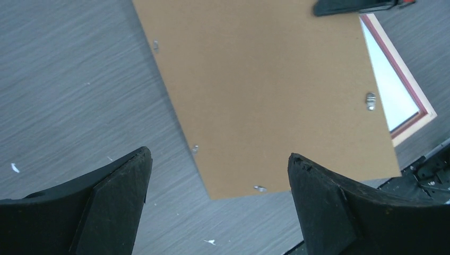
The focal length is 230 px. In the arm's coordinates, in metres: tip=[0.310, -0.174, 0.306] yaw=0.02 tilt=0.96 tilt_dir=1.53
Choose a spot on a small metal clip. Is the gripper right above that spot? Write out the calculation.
Small metal clip: pixel (371, 98)
Spot straight below the gripper: (209, 150)
Error right in the picture ≈ 0.200 m
Error up in the picture ≈ 0.067 m
Picture right, in the arm's axes = (cos(yaw), sin(yaw)) = (cos(0.02), sin(0.02)) = (1.000, 0.020)
Picture up, in the arm's axes = (-sin(yaw), cos(yaw)) = (-0.020, 1.000)
Move = error right × picture right + error up × picture up = 0.200 × (1.000, 0.020) + 0.067 × (-0.020, 1.000) = (0.199, 0.071) m
New position = tip + move = (0.310, -0.174) + (0.199, 0.071) = (0.509, -0.103) m
Distance to move = √(0.199² + 0.071²) = 0.211 m
Lined up (within 0.02 m)? 0.211 ≥ 0.02, so no
